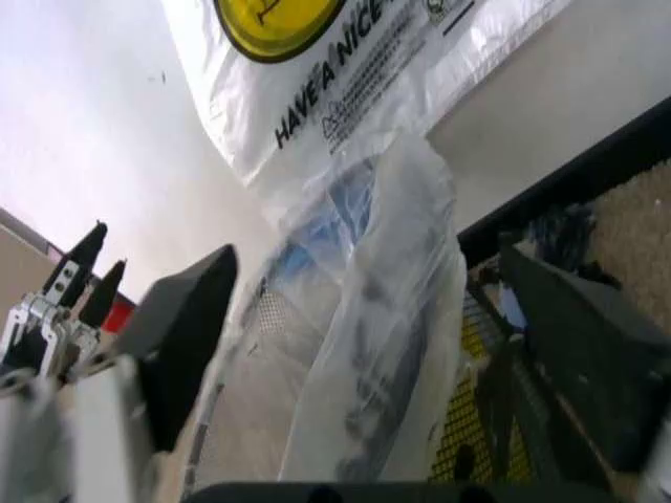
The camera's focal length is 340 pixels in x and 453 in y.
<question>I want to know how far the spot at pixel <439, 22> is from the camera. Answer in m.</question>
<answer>0.297 meters</answer>
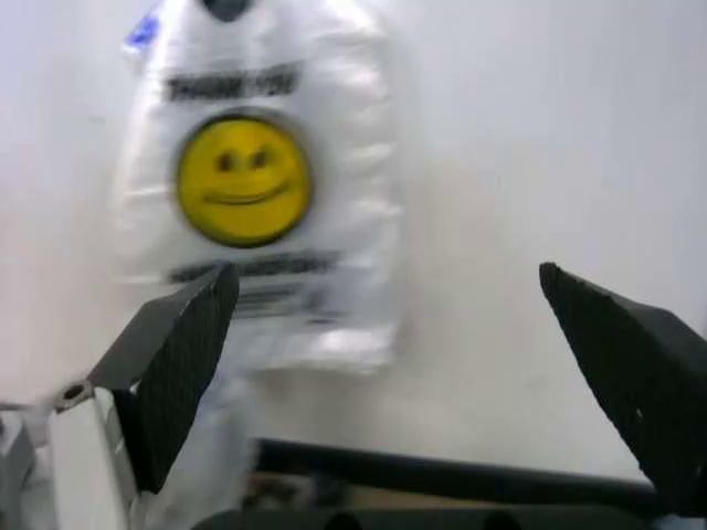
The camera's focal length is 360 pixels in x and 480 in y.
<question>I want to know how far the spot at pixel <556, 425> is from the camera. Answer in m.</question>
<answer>0.462 meters</answer>
